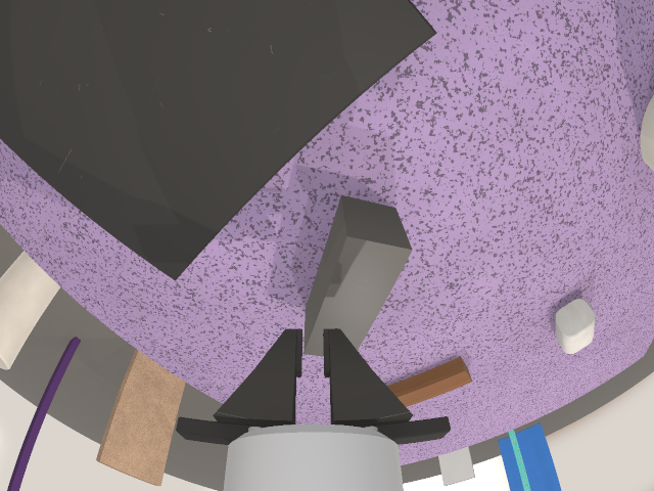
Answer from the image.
Can you estimate how far the block at [355, 271] is from the point at [545, 248]?
(A) 13 cm
(B) 8 cm
-> A
Can you estimate how far the charger at [574, 325] is from the point at [545, 191]?
(A) 12 cm
(B) 6 cm
-> A
Can you estimate how far the point at [127, 143] is from the point at [389, 228]?
(A) 10 cm
(B) 20 cm
-> A
Can you estimate how far the point at [72, 391] is from the point at [133, 470]?
(A) 163 cm
(B) 357 cm
(C) 75 cm
-> A
Which is the far one, the charger at [574, 325] or the block at [355, 271]?
(A) the block
(B) the charger
-> B
How much farther into the scene does the point at [72, 391] lie than the point at [133, 470]?
(A) 93 cm
(B) 177 cm
-> A
What depth would a depth sensor at the camera report for the point at [545, 191]?
(A) 26 cm
(B) 14 cm
(C) 49 cm
-> B
Depth-wise, which is further back, the point at [545, 248] or the point at [127, 143]?
(A) the point at [127, 143]
(B) the point at [545, 248]
-> B
